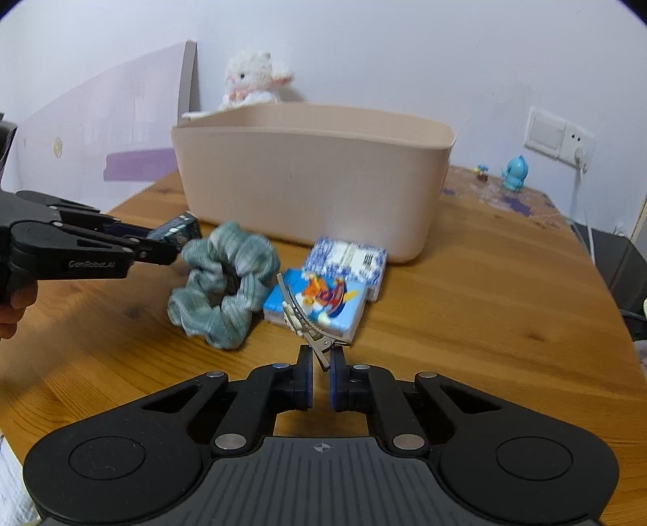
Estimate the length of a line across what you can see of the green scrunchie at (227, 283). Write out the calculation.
Real span ~ 8.3 cm
Edge pixels: (194, 336), (245, 230)
Apparent span = sqrt((245 - 194)**2 + (336 - 230)**2) = 118 px
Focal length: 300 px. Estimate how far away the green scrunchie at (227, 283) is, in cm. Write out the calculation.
Depth = focal length * real span / apparent span = 300 * 8.3 / 118 = 21.1 cm
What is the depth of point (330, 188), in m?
0.239
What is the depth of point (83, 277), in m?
0.136
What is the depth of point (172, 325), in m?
0.218
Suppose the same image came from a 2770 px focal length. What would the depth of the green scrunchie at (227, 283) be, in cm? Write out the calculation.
Depth = focal length * real span / apparent span = 2770 * 8.3 / 118 = 194.8 cm
